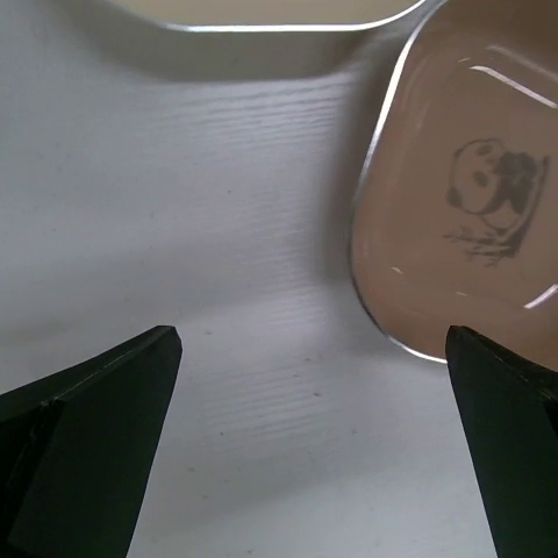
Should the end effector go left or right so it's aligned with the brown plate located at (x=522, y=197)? right
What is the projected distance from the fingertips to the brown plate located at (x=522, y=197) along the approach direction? about 8.2 cm
